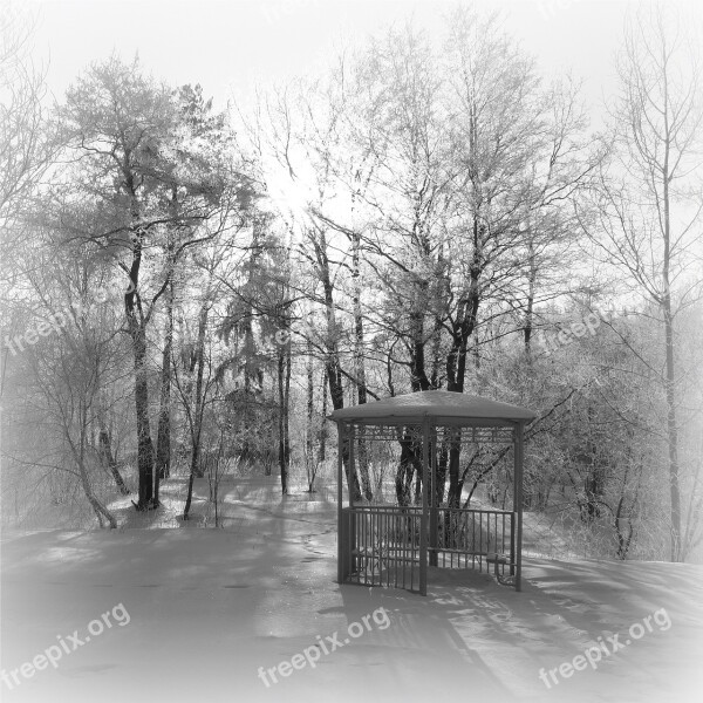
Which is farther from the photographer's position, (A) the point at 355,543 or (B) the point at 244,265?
(B) the point at 244,265

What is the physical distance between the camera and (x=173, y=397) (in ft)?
78.2

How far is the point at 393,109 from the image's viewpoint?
17.1m

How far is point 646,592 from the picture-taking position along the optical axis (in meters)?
9.77

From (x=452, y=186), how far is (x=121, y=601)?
36.3ft

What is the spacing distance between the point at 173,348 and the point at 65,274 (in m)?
7.15

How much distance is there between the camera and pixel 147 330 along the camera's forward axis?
74.7ft

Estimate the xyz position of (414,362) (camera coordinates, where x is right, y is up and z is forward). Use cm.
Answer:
(145, -26, 1725)

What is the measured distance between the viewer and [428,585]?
10.1 m

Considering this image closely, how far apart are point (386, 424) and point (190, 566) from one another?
11.7 ft

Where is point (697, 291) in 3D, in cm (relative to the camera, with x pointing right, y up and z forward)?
(747, 130, 1605)

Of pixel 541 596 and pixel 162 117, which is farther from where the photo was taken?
pixel 162 117

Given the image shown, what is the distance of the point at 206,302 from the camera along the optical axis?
20.8 metres

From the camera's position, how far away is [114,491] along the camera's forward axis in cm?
2609

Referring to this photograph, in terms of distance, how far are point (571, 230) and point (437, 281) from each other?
3033mm

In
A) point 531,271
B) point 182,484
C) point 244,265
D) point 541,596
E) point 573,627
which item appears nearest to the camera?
point 573,627

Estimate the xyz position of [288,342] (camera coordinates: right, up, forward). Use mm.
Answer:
(-1547, 217, 18344)

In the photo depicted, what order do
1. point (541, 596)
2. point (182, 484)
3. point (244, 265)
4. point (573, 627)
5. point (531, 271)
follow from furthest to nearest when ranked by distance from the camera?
point (182, 484) > point (244, 265) > point (531, 271) > point (541, 596) > point (573, 627)

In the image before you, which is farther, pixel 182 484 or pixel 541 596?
pixel 182 484

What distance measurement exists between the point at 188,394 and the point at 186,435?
3180mm

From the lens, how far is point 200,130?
85.5ft

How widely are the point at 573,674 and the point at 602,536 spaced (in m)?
19.4

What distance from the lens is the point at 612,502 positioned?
78.1 feet
